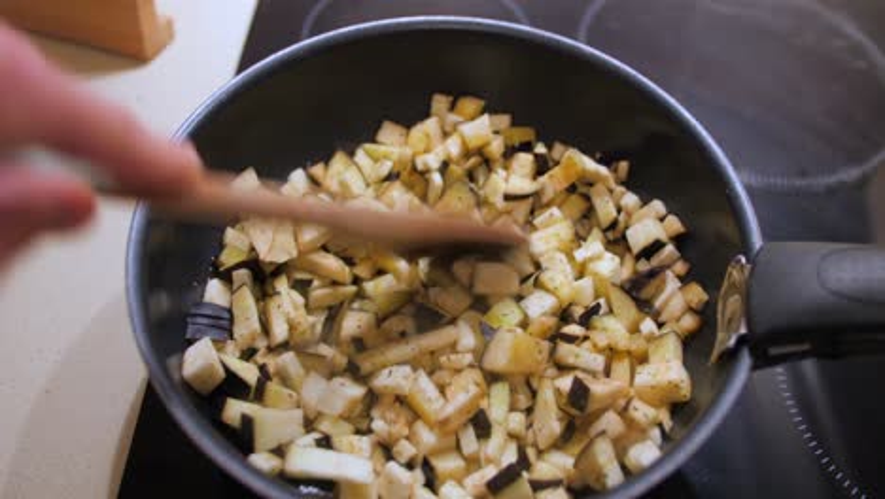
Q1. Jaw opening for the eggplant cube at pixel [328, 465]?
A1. 12 millimetres

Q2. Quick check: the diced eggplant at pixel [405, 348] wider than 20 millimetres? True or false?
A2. False

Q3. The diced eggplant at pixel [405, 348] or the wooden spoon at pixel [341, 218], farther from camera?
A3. The diced eggplant

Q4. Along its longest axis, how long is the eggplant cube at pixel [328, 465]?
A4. 37 millimetres

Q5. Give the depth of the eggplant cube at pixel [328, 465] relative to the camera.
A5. 525 millimetres

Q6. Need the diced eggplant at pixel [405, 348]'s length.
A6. 48 millimetres

